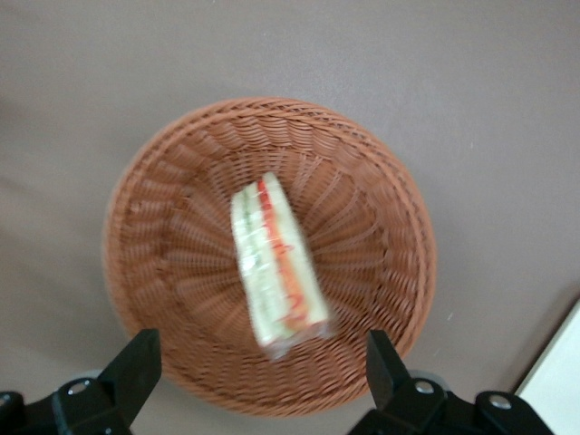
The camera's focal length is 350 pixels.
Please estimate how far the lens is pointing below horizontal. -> About 77°
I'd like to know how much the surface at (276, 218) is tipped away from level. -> About 53°
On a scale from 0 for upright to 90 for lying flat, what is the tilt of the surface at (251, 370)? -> About 29°
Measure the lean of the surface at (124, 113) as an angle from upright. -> About 90°
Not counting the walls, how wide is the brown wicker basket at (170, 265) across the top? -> About 10.8 inches
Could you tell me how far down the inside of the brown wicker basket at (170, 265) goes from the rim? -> About 1.8 inches
